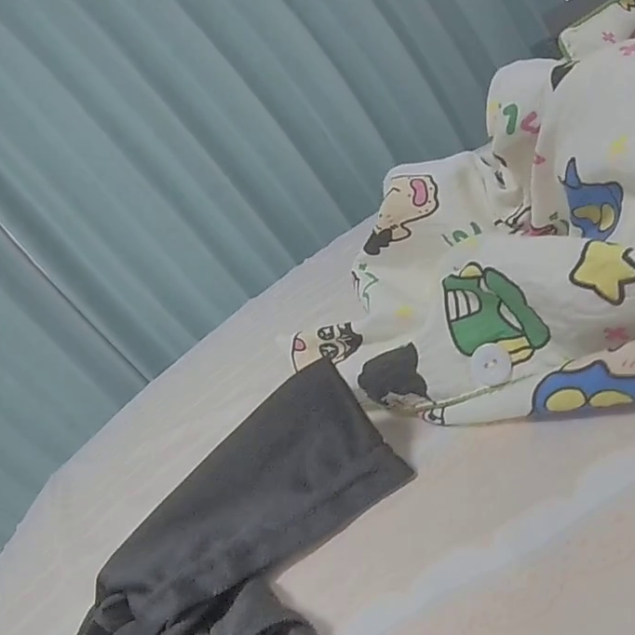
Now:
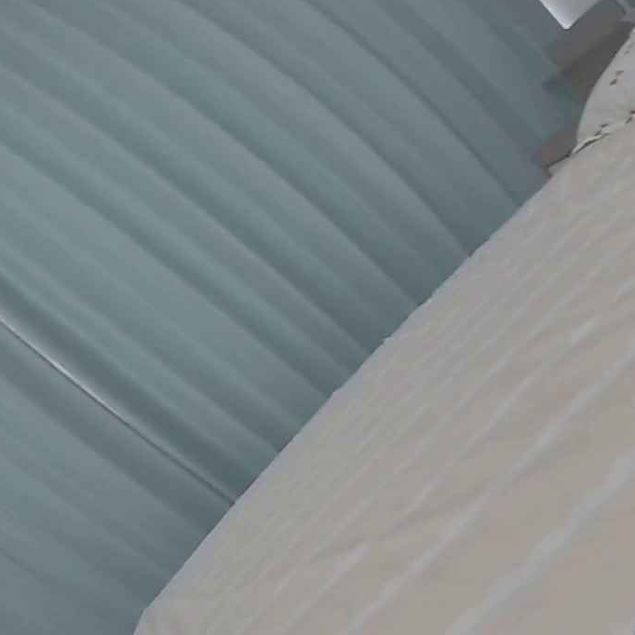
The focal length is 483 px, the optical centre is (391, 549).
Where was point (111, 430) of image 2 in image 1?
[49, 302]
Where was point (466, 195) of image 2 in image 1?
[423, 139]
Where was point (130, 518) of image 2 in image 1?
[56, 388]
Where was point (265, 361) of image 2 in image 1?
[203, 260]
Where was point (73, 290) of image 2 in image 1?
[35, 164]
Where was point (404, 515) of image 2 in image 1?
[215, 405]
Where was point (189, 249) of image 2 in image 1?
[150, 142]
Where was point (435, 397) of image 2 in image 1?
[285, 320]
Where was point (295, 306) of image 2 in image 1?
[240, 213]
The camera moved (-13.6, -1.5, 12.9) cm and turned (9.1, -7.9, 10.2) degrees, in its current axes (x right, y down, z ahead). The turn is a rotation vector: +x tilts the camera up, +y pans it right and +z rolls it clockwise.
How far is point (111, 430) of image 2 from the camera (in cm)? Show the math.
Match in image 1: (49, 302)
Lens distortion: too large to triangulate
Depth ≈ 126.9 cm
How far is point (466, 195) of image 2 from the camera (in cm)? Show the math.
Match in image 1: (423, 139)
Lens distortion: too large to triangulate
Depth ≈ 112.6 cm
